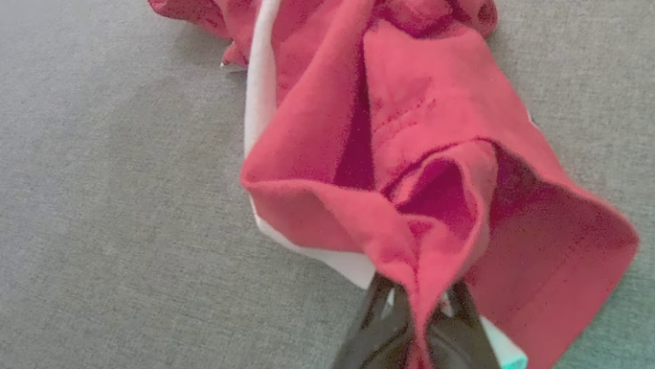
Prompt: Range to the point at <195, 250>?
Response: Roughly 19.6 cm

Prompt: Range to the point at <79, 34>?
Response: Roughly 36.9 cm

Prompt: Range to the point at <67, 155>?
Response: Roughly 27.4 cm

